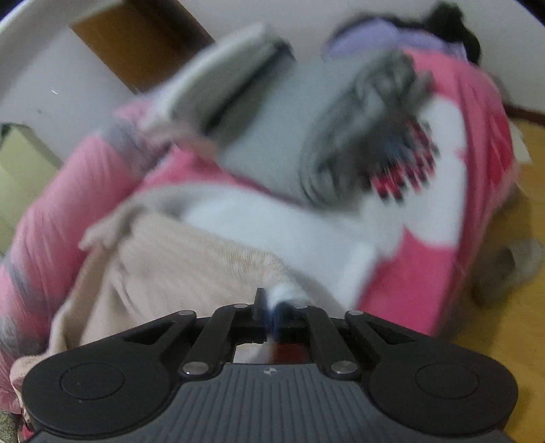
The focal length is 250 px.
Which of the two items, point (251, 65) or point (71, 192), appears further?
point (71, 192)

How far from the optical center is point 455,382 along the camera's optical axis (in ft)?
0.151

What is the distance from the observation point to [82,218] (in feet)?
2.294

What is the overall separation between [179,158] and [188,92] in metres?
0.465

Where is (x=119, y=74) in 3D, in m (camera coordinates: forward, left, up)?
(1.679, 1.403, 1.456)

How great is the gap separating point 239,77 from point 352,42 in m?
0.363

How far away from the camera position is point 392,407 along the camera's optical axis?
4.4cm

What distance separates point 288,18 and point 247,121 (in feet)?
3.898

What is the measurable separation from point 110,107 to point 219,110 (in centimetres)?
246.4

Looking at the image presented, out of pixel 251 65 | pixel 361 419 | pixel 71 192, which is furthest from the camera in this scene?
pixel 71 192

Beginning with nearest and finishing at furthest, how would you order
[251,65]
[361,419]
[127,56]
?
[361,419]
[251,65]
[127,56]

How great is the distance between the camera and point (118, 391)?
0.149 feet

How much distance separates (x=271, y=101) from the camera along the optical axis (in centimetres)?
35.5

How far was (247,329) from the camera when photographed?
3.61 inches

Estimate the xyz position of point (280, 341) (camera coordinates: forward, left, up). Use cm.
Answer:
(9.3, -0.3, -4.2)

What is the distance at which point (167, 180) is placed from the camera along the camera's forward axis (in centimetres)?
69.0

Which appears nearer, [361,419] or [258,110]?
[361,419]

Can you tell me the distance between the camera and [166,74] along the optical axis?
1.997 metres

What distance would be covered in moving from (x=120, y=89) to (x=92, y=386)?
278.1cm

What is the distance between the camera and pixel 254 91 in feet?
1.198

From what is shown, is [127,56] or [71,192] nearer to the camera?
[71,192]

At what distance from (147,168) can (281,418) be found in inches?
39.97

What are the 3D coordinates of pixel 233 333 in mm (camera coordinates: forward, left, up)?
(90, 14, -38)
